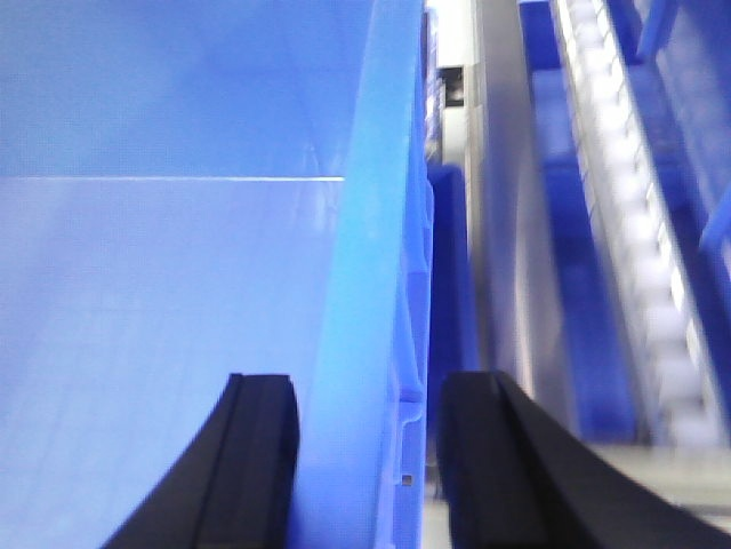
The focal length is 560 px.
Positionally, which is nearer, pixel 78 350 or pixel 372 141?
pixel 372 141

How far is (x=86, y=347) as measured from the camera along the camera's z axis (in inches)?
12.08

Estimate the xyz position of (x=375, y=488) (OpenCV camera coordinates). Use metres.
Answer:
(0.002, 0.044, 0.108)

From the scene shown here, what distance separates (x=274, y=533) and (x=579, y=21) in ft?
1.848

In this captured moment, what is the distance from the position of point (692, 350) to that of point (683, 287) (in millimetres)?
45

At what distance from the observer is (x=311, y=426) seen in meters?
0.113

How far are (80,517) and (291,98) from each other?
223 millimetres

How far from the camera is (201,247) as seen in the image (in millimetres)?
320

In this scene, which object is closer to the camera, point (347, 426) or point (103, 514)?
point (347, 426)

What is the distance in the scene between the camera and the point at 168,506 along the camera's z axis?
0.243 feet

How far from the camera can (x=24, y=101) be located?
0.309m

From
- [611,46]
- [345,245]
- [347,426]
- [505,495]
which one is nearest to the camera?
[505,495]

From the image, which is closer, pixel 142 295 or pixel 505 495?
pixel 505 495

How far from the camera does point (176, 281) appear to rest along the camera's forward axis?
310 mm

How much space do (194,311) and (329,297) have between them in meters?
0.180

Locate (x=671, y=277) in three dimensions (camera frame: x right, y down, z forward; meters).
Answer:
(0.198, 0.014, 0.367)

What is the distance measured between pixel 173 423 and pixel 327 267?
11.4cm

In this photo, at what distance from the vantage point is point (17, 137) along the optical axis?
13.34 inches

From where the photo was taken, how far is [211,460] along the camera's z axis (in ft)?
0.277

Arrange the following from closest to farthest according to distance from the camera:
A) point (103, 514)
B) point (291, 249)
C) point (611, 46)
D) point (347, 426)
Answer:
1. point (347, 426)
2. point (103, 514)
3. point (291, 249)
4. point (611, 46)

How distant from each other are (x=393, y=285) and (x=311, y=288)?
187 mm

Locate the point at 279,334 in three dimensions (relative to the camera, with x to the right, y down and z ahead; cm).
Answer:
(-4.4, 4.1, 29.8)

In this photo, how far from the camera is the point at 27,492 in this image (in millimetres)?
269
